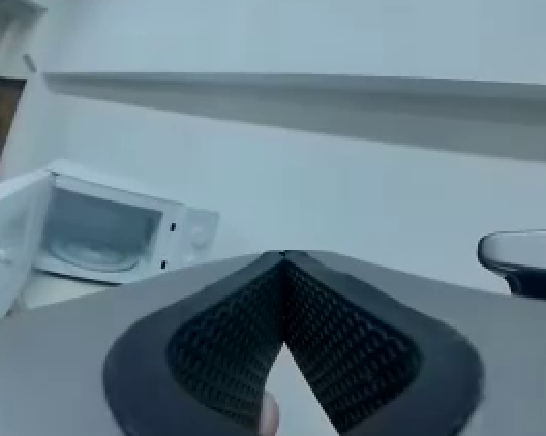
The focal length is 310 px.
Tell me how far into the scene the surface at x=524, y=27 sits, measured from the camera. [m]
Approximately 0.533 m.
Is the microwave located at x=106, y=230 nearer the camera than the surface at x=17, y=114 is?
yes
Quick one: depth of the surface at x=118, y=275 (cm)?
The depth is 80.2 cm.
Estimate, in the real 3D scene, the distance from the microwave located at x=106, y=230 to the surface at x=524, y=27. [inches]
Around 52.0 in.
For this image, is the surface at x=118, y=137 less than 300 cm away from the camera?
yes
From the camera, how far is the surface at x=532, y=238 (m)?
I'd estimate 0.195 m.
